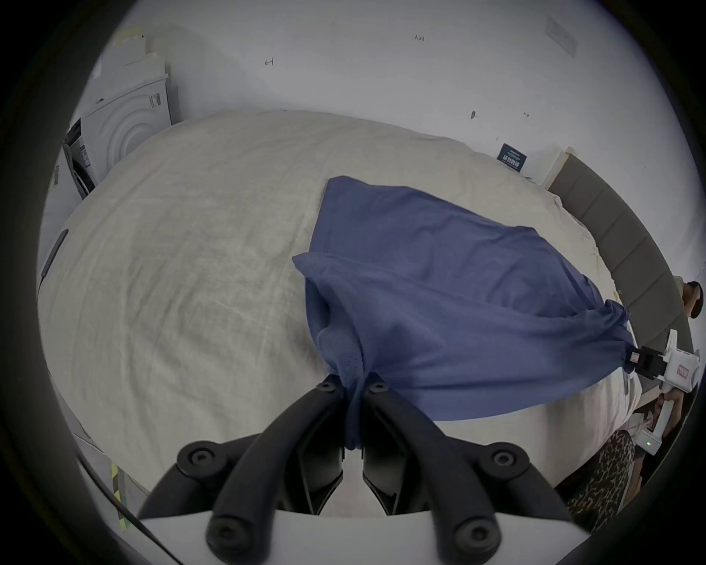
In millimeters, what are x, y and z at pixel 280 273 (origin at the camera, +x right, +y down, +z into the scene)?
(-76, -10, 209)

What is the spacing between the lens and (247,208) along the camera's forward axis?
25.7cm

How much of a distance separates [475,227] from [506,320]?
162 millimetres

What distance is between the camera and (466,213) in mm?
311

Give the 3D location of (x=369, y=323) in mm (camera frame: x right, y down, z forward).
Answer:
(13, 34, 170)

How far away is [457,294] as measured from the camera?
8.26 inches

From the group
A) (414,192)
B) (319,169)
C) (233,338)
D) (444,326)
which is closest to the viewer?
(233,338)

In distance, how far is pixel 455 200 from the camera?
0.359m

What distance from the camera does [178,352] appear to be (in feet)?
0.470

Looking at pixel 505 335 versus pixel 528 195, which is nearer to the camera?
pixel 505 335

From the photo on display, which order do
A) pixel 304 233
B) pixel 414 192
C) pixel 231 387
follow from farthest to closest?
1. pixel 414 192
2. pixel 304 233
3. pixel 231 387

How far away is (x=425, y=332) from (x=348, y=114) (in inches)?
40.14

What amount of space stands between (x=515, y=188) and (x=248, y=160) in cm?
81.4

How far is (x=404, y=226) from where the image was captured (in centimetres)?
26.4

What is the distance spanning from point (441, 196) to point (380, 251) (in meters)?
0.223

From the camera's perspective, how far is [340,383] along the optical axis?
3.78 inches

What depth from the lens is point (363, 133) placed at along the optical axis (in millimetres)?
530

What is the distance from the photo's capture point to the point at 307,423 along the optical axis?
6.3 cm

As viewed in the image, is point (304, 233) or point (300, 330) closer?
point (300, 330)

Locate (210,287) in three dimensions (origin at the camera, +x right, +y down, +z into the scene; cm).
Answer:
(-15.1, 0.5, 18.6)

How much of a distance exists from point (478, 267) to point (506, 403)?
0.567 ft

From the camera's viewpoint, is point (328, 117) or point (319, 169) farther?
point (328, 117)

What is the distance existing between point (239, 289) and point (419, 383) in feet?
0.632
